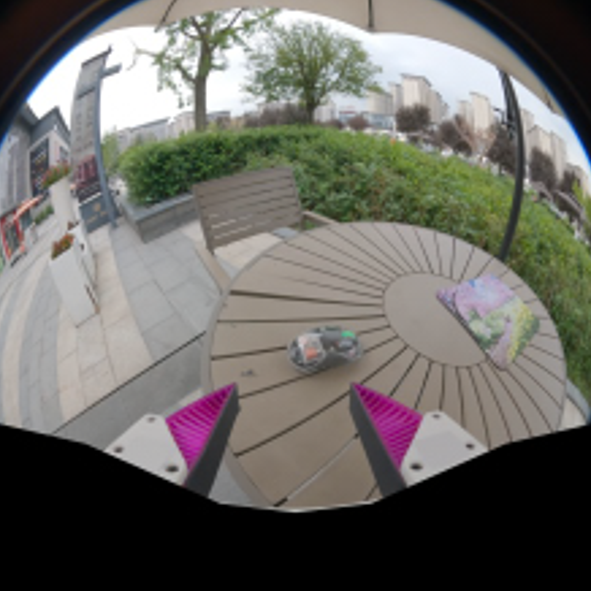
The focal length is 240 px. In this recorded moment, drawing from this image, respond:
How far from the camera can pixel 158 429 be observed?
0.268 feet

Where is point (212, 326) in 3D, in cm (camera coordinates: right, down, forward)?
(-13.4, 5.0, 36.6)

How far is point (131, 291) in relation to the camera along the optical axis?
178.3 centimetres

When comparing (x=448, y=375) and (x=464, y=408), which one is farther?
(x=448, y=375)

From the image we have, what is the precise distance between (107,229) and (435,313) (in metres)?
5.004

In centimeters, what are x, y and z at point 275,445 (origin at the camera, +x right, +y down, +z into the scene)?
(-2.2, 16.5, 22.3)

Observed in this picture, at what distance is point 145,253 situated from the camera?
231.5 cm

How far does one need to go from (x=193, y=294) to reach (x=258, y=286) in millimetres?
1475

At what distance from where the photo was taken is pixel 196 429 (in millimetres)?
94

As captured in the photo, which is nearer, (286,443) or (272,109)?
(286,443)

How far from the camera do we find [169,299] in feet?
5.541

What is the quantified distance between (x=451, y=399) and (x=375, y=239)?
45.9cm

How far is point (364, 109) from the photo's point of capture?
4611 mm

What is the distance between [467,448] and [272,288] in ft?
1.336

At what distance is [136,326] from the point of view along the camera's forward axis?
4.797 ft

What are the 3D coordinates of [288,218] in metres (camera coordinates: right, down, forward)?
(-0.033, -0.373, 1.104)

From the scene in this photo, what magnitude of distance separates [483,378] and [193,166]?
356.3 cm

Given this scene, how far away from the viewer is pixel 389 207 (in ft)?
6.029

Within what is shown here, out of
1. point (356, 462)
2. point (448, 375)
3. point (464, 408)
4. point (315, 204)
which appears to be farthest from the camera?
point (315, 204)

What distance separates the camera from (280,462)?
20.6cm

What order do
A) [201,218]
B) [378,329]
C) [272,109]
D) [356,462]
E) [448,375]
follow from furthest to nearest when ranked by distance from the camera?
[272,109]
[201,218]
[378,329]
[448,375]
[356,462]

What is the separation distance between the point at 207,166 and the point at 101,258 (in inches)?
77.46

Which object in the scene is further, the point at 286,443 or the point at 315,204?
the point at 315,204
